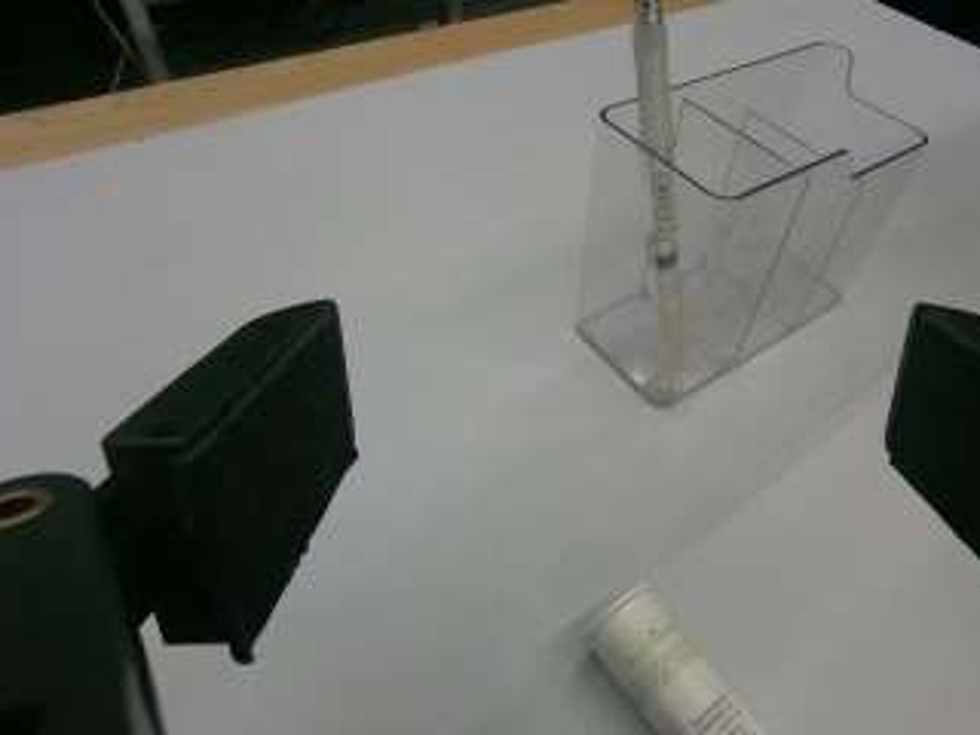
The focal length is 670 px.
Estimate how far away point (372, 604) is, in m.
0.21
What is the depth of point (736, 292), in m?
0.24
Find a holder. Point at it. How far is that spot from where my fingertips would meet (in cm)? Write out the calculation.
Where the fingertips would meet: at (602, 339), depth ≈ 10.8 cm
Holder: at (764, 114), depth ≈ 28.0 cm
Forward = object depth − fingertip depth = 28.0 − 10.8 = 17.2 cm
Right of the fingertips ≈ 7.6 cm
Down from the fingertips ≈ -10.3 cm
Distance = √(forward² + right² + down²) = √(17.2² + 7.6² + (-10.3)²) = 21.4 cm
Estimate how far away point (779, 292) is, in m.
0.26
